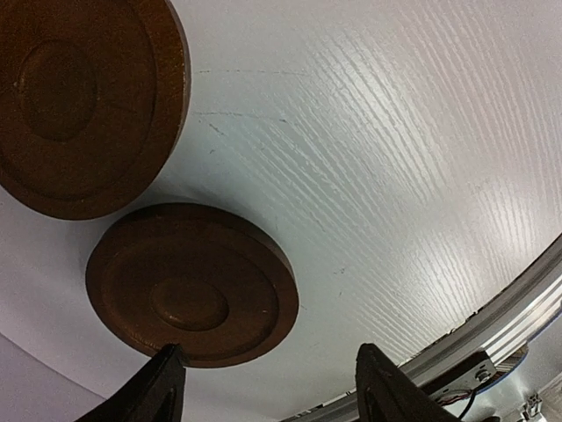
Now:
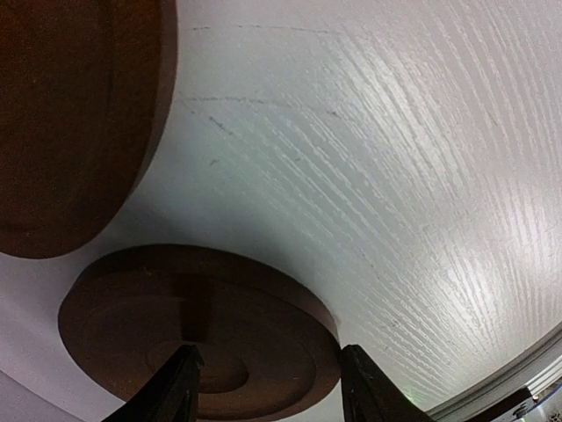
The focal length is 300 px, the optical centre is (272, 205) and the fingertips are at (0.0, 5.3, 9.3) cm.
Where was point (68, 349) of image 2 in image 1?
[89, 292]
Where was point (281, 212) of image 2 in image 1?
[254, 183]
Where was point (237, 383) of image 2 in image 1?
[220, 319]
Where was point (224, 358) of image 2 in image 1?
[210, 295]
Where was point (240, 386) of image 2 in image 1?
[222, 321]
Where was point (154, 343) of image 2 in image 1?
[158, 280]
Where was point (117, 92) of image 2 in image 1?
[158, 109]
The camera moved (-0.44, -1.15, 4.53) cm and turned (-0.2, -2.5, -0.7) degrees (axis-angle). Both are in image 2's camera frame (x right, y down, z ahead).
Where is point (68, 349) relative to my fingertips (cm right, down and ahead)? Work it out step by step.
Same point in image 1: (89, 292)
Lens distortion: too large to triangulate
Estimated depth: about 9.2 cm
Right of the camera: about -8.3 cm
Down from the camera: about 5.8 cm
Offset = (right, down, depth) - fingertips = (-8.3, 5.8, 9.2) - (0.0, 5.3, 9.3) = (-8.3, 0.5, -0.1) cm
Between the fingers? no
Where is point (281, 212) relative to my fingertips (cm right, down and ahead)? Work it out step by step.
Same point in image 1: (254, 183)
Lens distortion: small
Without the rotation = (254, 183) rotated by (0.2, 2.5, 0.7) degrees = (267, 182)
Disparity in y = 182 - 212 = -30 px
Pixels from centre = 182 - 205 = -23 px
Depth = (focal length * move down - pixels from centre * move ahead) / disparity = (300 * (-1.15) - (-23) * 4.53) / (-30) = (-345 - (-104.19)) / (-30) = -240.81 / (-30) = 8.0 cm
Right of the camera = (x - centre x) * depth / focal length = (281 - 272) * 8.0 / 300 = 0.2 cm
Down from the camera = (y - centre y) * depth / focal length = (212 - 205) * 8.0 / 300 = 0.2 cm
Offset = (right, down, depth) - fingertips = (0.2, 0.2, 8.0) - (0.0, 5.3, 9.3) = (0.2, -5.1, -1.3) cm
Between the fingers? no
